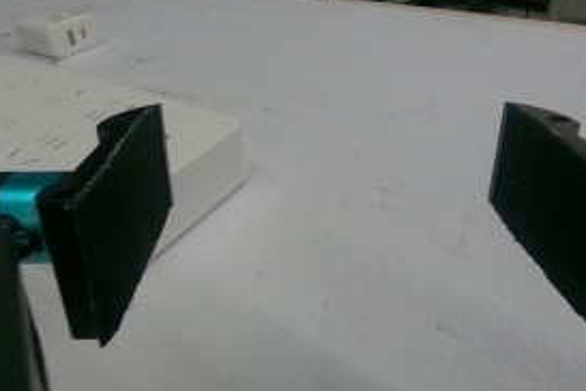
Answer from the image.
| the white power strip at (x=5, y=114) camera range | 23.3 cm. |
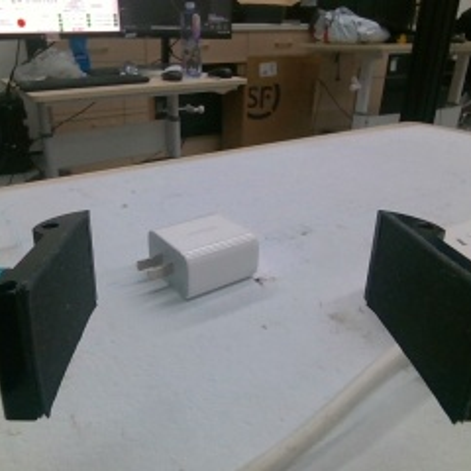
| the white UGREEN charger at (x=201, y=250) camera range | 23.0 cm. |
